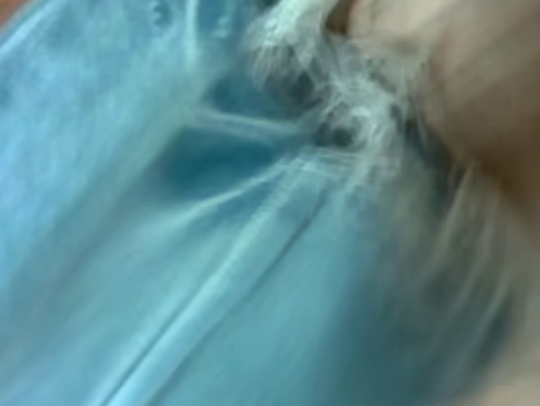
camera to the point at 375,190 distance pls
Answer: 15.4 centimeters
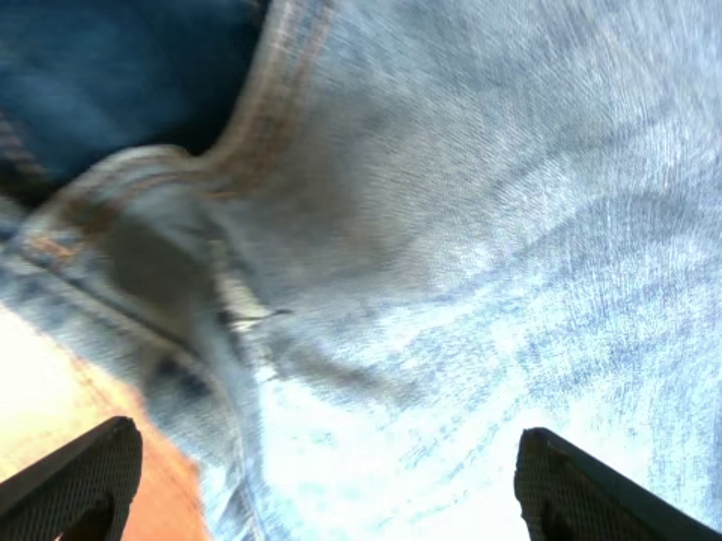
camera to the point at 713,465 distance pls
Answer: 23.7 centimeters
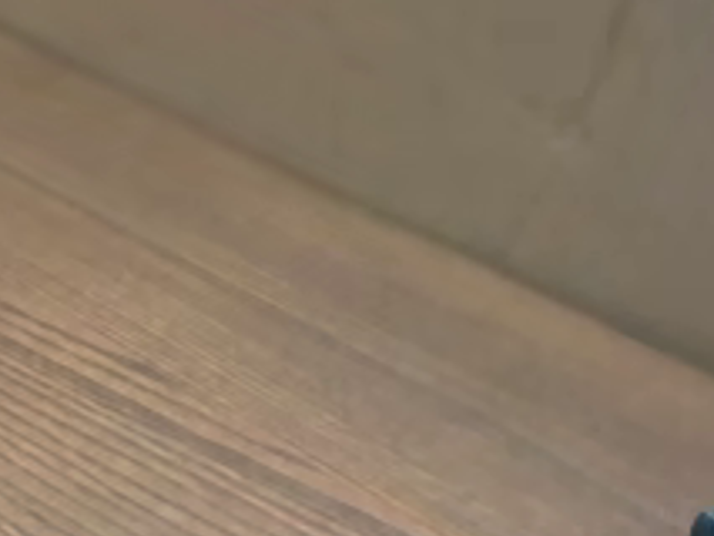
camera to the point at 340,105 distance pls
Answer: 65.8 centimeters
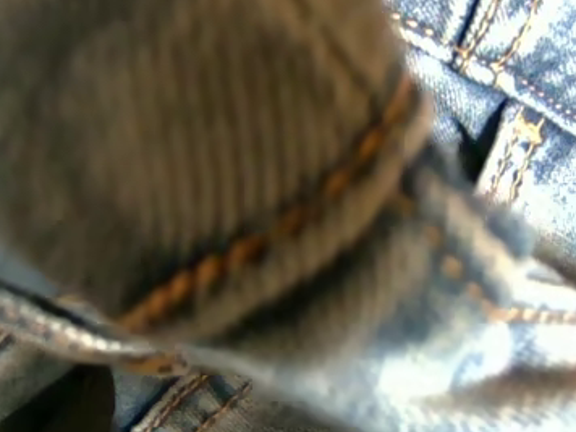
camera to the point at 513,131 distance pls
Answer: 10.4 centimeters
